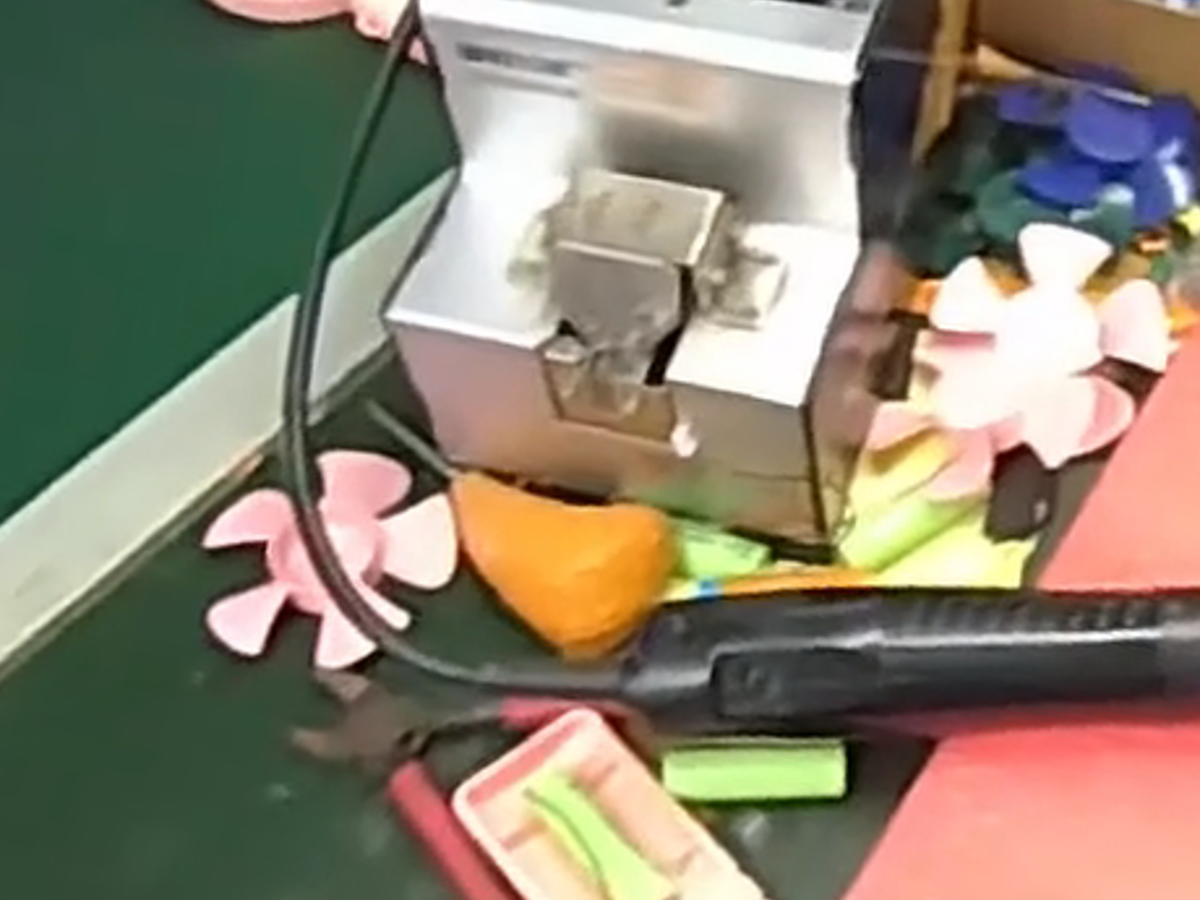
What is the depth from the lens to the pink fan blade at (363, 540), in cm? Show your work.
Opposite edges: (204, 546), (458, 546)
Actual span across the view ≈ 7.7 cm
Span in pixels = 458 − 204 = 254 px
Focal length ≈ 1830 px
Distance from the camera = focal length × actual span / span in pixels = 1830 × 7.7 / 254 = 55.5 cm
